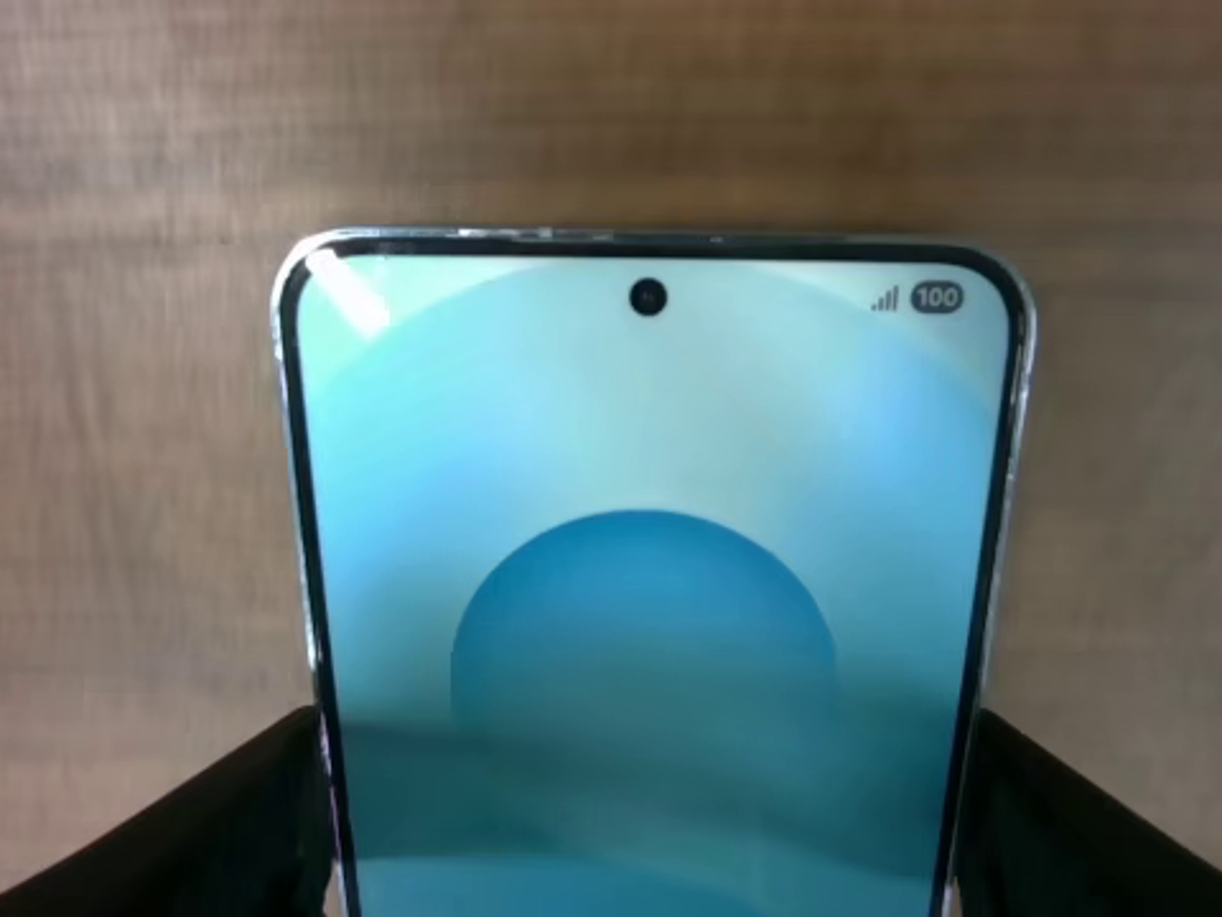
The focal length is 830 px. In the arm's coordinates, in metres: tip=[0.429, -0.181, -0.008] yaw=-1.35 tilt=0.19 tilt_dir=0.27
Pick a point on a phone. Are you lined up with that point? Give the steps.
Phone: at (650, 436)
Going straight down, the gripper lands at: (647, 752)
Offset right in the image ≈ 0.001 m
Offset up in the image ≈ 0.039 m
Image right, in the arm's axes = (cos(yaw), sin(yaw)) = (cos(-1.35), sin(-1.35)) = (0.219, -0.976)
Image up, in the arm's axes = (-sin(yaw), cos(yaw)) = (0.976, 0.219)
Move = offset right * image right + offset up * image up = 0.001 * (0.219, -0.976) + 0.039 * (0.976, 0.219) = (0.038, 0.008) m
Goal = tip + move = (0.429, -0.181) + (0.038, 0.008) = (0.467, -0.173) m
Length of the move = sqrt(0.038^2 + 0.008^2) = 0.039 m
Lined up (within 0.02 m)? 0.039 >= 0.02, so no
